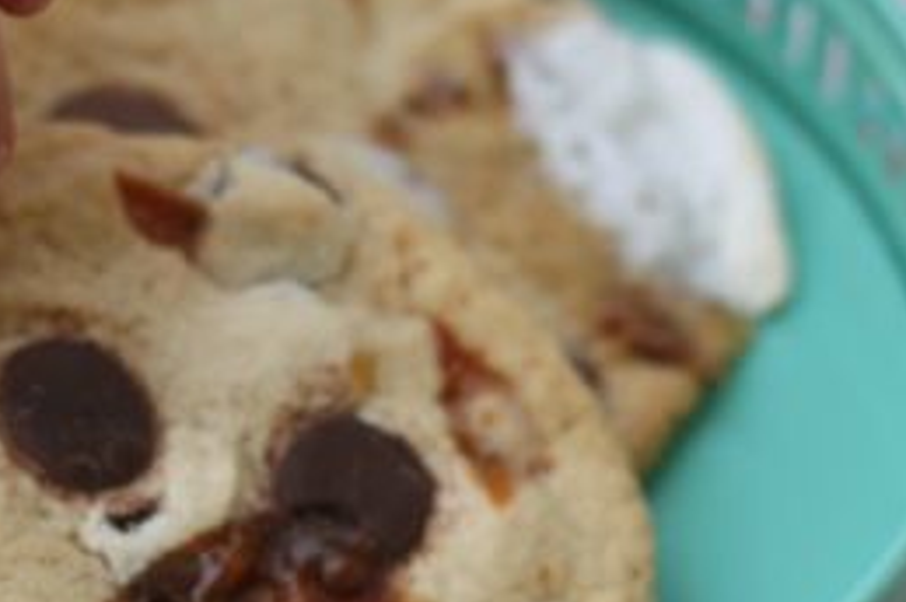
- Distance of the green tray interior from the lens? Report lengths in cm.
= 58.9
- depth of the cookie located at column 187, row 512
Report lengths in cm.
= 54.2
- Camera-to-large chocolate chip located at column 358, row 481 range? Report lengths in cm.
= 54.8
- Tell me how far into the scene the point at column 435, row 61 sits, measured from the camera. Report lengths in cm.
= 61.0
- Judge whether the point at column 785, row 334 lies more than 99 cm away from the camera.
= no
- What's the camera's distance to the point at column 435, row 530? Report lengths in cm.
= 55.0
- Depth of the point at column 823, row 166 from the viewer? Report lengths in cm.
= 63.5
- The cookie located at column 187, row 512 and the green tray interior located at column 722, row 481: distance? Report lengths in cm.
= 7.9
